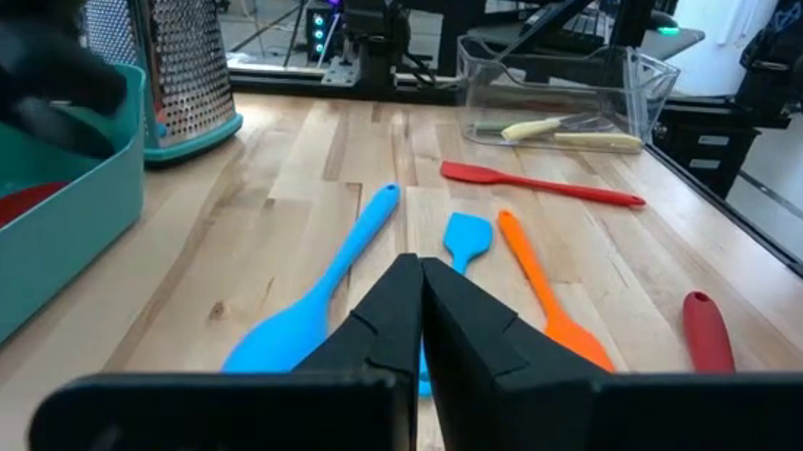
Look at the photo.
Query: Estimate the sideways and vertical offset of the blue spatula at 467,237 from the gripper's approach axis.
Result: Right by 6.6cm and down by 11.5cm.
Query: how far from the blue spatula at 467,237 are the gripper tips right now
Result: 29.7cm.
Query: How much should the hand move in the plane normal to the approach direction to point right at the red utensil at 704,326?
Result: Right by 20.0cm and down by 12.7cm.
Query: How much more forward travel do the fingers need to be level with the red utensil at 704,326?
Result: 15.7cm.
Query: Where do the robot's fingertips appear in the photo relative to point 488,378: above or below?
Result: Above.
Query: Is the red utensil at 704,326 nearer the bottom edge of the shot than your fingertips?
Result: Yes.
